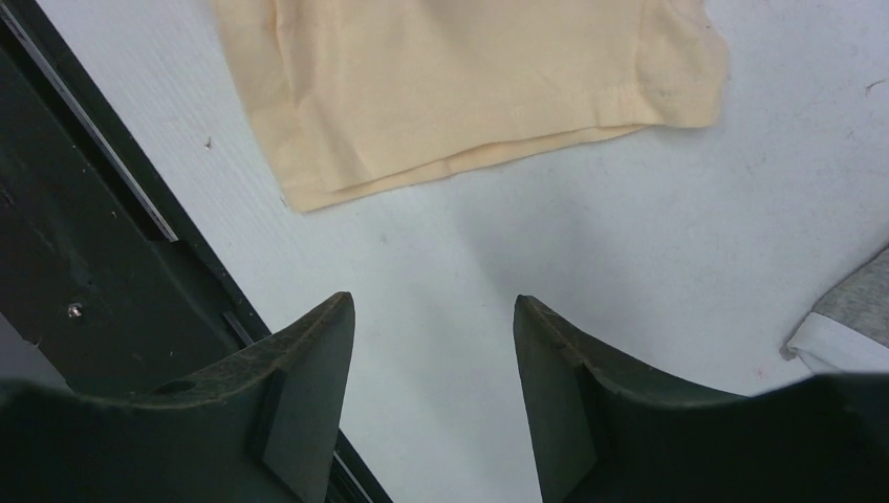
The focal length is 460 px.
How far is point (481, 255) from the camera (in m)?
0.23
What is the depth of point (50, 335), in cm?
29.7
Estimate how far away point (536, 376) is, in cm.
11.6
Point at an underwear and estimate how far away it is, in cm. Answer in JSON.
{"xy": [461, 84], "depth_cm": 21.1}
